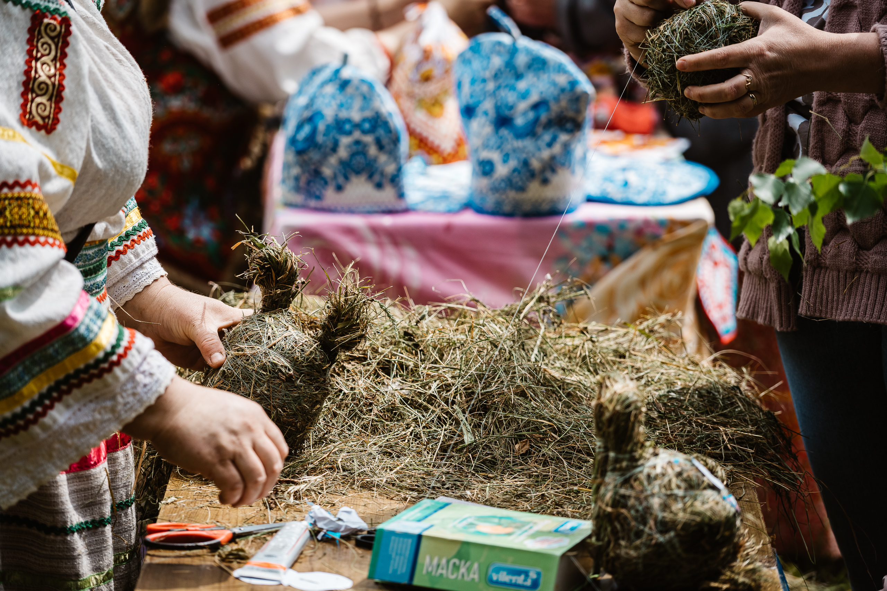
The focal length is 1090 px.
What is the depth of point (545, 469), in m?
1.269
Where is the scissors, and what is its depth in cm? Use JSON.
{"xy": [199, 535], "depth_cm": 109.7}
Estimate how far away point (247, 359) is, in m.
1.231
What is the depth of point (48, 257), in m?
0.966
